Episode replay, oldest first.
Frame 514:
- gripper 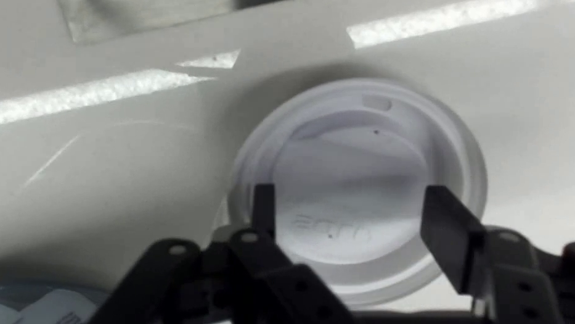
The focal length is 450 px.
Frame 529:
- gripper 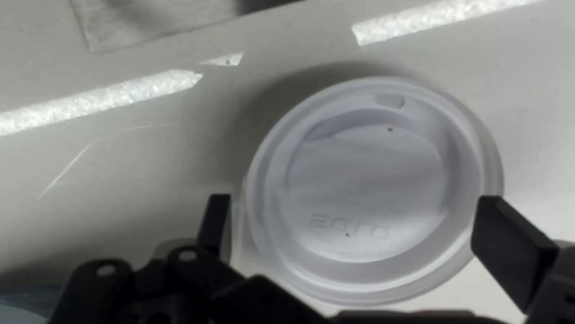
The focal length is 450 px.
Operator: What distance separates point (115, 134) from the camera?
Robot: 0.167 meters
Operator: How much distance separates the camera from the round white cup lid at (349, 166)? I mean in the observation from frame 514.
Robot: 0.163 meters
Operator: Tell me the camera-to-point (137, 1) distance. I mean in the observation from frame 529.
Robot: 0.148 meters
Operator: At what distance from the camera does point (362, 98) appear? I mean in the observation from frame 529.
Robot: 0.152 meters
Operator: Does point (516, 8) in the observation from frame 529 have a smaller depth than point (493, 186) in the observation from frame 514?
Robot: Yes
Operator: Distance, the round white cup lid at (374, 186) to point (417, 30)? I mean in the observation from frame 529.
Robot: 0.056 meters
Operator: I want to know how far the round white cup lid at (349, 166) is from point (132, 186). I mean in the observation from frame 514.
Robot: 0.083 meters
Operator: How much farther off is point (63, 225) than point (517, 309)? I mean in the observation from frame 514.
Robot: 0.088 meters
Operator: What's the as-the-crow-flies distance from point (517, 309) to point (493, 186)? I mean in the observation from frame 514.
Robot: 0.100 meters
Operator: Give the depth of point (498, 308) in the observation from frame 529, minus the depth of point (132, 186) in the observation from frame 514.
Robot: 0.035 meters
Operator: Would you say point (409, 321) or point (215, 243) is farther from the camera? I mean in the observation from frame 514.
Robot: Point (215, 243)
